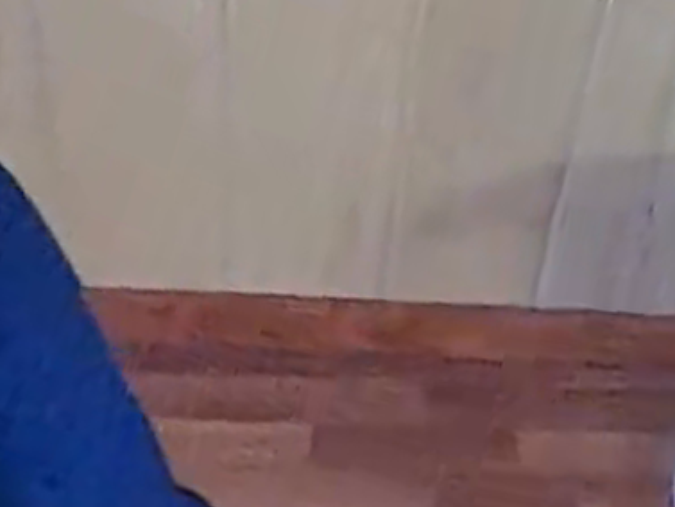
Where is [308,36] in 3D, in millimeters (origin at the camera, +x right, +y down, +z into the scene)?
(-31, -247, 1394)

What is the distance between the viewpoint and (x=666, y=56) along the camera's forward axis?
51.64 inches

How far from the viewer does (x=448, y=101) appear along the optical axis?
4.652ft

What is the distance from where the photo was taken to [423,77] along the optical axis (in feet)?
4.60

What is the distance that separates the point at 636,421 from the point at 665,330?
0.389 feet

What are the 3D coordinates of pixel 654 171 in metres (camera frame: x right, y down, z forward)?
(0.365, -0.095, 1.392)

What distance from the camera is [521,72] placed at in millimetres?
1367

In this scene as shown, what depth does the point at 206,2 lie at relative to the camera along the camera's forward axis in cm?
138.0

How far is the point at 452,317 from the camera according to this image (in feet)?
5.17

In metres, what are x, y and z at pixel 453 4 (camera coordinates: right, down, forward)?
(0.128, -0.272, 1.325)

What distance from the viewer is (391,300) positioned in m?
1.59

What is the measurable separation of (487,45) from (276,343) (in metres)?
0.49

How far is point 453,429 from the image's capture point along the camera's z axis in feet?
5.12

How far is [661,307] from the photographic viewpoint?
152.8 cm

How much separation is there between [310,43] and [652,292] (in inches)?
20.68

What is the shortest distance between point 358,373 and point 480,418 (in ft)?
0.54
